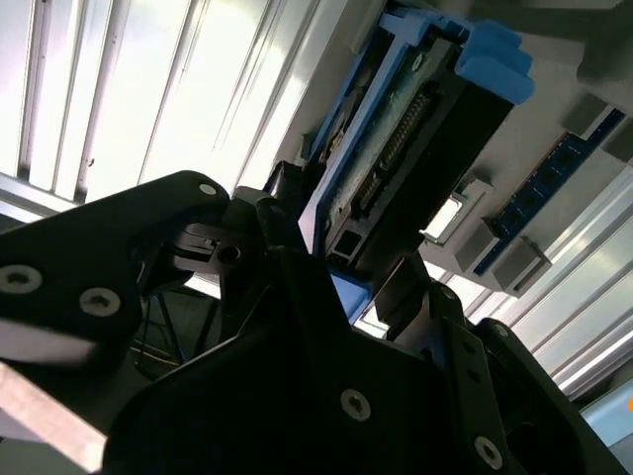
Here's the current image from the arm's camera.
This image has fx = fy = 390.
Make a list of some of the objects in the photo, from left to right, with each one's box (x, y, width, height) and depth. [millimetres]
- light blue plastic part: [330, 273, 42, 51], 117 mm
- light blue plastic part: [582, 380, 51, 67], 350 mm

